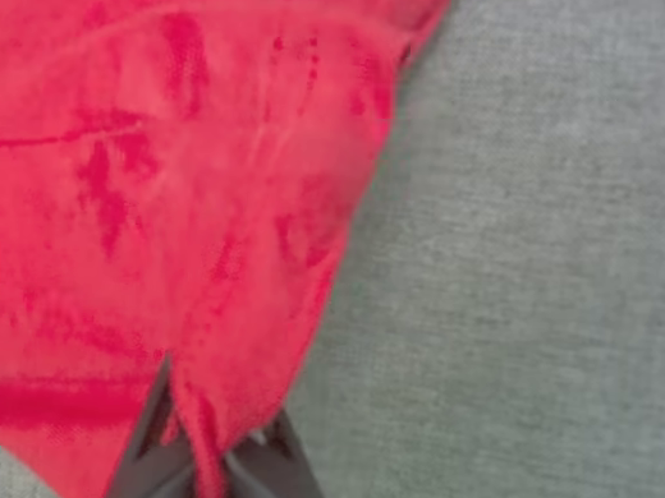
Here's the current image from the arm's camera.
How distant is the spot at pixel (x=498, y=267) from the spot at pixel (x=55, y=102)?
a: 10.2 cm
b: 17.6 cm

a

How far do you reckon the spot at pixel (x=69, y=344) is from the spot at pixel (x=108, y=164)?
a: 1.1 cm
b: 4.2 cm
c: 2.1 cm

b

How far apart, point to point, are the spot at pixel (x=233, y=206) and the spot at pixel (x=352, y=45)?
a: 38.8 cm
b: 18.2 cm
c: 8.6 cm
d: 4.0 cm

d

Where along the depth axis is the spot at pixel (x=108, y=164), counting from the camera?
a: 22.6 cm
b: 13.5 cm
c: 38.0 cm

b

